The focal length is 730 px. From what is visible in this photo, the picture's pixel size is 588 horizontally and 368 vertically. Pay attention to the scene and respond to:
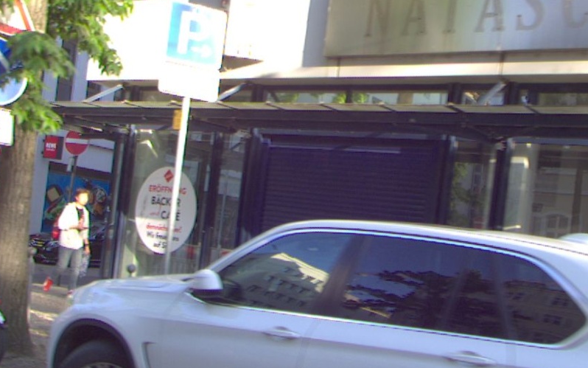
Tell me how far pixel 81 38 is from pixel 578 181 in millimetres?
7834

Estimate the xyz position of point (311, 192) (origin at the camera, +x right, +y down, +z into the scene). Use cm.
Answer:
(27, 14, 1084)

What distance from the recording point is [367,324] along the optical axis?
387 cm

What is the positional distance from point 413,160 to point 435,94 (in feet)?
2.90

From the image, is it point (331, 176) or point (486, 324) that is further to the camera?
point (331, 176)

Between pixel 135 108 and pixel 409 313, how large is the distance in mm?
7871

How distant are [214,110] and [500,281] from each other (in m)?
6.85

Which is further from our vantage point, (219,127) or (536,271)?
(219,127)

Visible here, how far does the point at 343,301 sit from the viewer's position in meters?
4.05

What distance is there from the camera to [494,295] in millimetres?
3602

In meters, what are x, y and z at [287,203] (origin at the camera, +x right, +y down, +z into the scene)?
(-0.08, 0.30, 11.03)

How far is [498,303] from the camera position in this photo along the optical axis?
358cm

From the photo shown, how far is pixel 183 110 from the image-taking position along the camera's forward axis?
1039cm

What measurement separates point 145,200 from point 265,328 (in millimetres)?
8711

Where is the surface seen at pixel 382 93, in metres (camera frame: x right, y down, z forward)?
(1.27, -1.22, 10.42)

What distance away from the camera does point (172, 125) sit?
36.9ft

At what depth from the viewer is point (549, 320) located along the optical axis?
11.4ft

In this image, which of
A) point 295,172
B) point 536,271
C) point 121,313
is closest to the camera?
point 536,271

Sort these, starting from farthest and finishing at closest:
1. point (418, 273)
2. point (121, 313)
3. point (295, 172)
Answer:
1. point (295, 172)
2. point (121, 313)
3. point (418, 273)

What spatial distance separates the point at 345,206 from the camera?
10419mm

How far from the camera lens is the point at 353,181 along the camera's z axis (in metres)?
10.4

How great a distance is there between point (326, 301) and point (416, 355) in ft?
2.13

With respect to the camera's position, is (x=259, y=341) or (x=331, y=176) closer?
(x=259, y=341)
